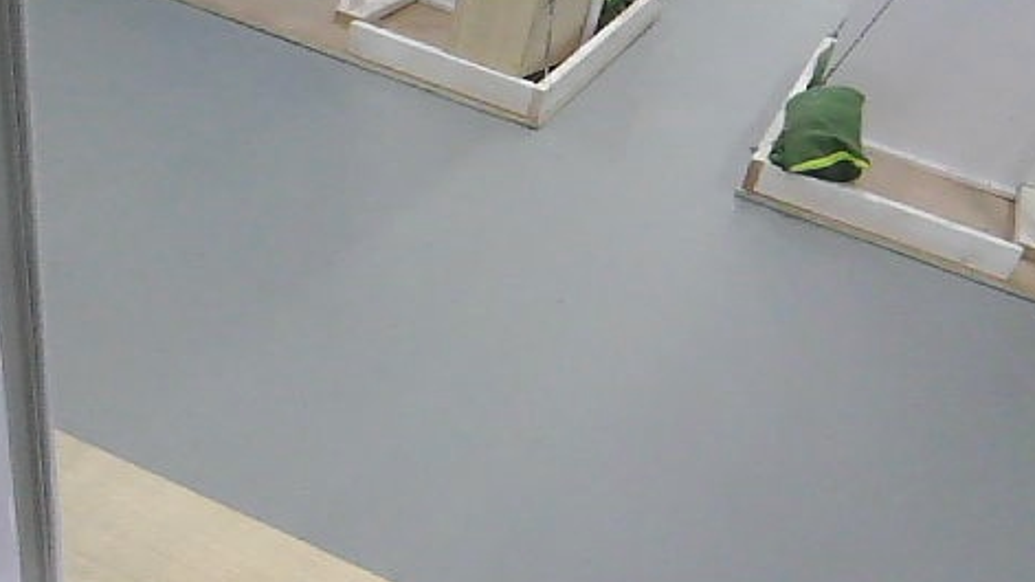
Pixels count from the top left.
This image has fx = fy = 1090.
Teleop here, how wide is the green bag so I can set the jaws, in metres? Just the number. 0.18
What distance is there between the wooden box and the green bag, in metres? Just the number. 0.74
